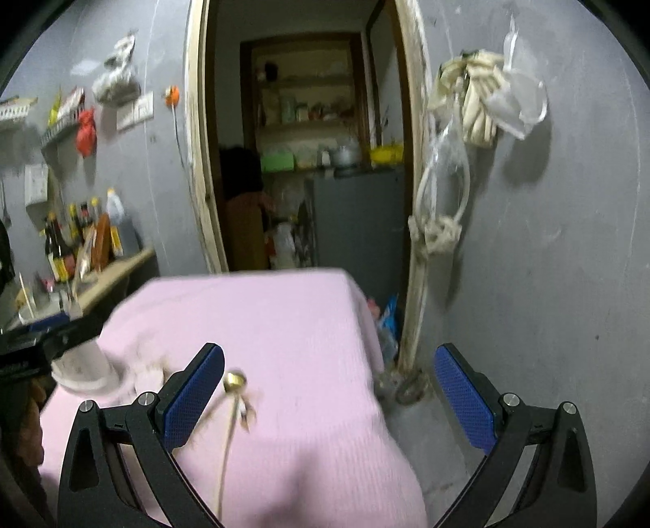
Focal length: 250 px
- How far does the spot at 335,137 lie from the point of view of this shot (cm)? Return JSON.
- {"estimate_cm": 179.9}
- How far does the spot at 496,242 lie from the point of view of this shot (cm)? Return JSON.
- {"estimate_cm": 55.3}
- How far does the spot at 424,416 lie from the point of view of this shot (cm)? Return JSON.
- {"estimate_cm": 85.5}
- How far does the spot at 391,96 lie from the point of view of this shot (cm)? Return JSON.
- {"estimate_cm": 118.2}
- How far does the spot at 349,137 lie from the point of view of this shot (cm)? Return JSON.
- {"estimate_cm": 179.7}
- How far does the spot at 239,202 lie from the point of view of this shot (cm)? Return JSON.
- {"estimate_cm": 157.1}
